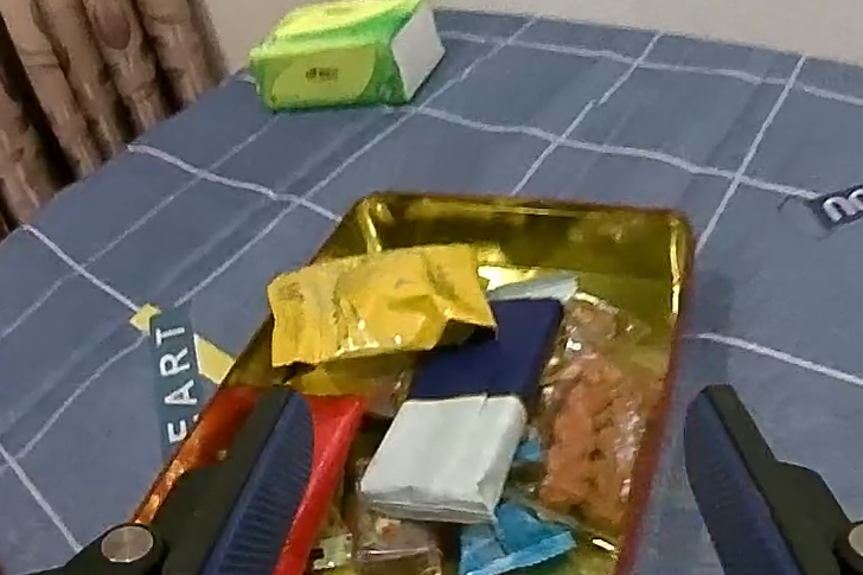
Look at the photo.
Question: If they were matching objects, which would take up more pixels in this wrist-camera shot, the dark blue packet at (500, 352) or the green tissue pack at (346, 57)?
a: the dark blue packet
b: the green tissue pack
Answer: a

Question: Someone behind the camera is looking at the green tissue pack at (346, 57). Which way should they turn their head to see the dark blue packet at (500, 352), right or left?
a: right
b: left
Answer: a

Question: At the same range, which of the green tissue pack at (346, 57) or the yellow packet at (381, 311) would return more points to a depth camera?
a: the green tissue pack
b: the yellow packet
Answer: a

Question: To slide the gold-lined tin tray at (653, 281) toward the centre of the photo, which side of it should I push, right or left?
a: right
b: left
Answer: a

